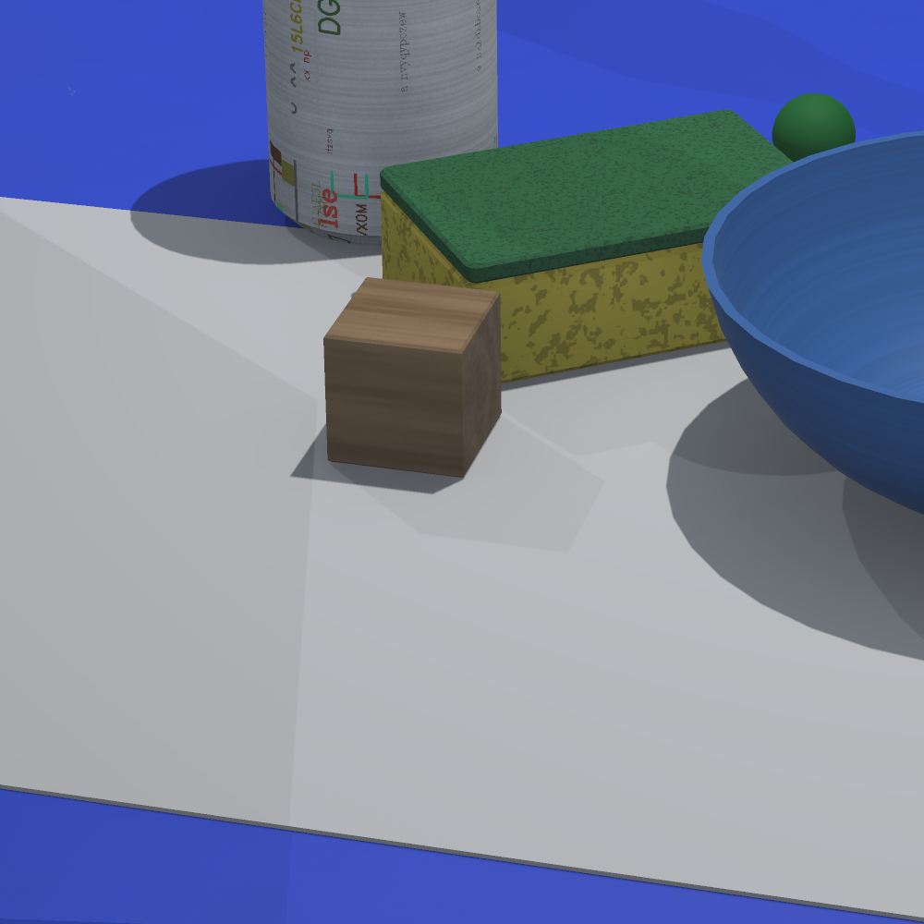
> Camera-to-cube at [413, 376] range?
Depth: 40.5 in.
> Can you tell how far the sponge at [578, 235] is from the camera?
Estimated at 42.7 in.
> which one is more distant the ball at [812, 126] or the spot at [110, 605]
The ball at [812, 126] lies farther out.
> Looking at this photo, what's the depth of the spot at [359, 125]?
Close to 45.2 in.
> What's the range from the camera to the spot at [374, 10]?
It's roughly 44.5 in from the lens.
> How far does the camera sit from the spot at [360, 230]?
I'd say 45.8 in.
